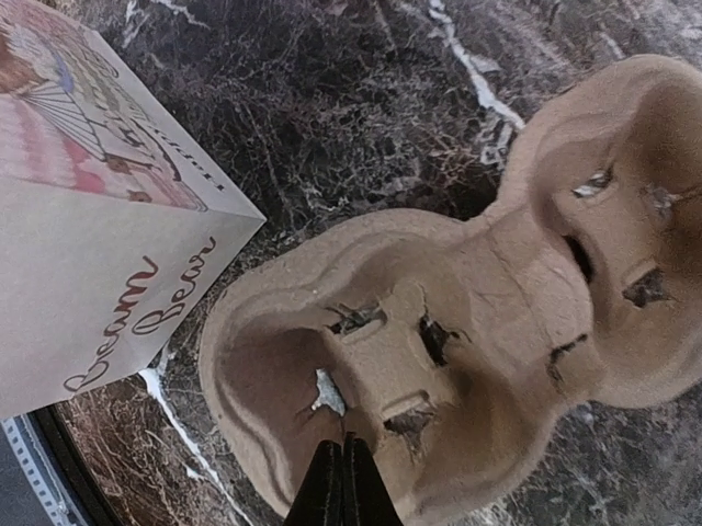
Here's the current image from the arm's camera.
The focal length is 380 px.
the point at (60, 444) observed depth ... 21.0 centimeters
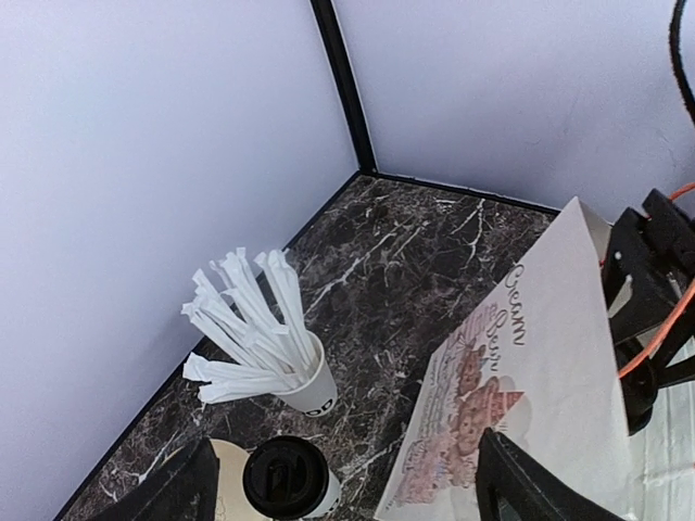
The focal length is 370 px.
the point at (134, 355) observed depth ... 53.6 centimeters
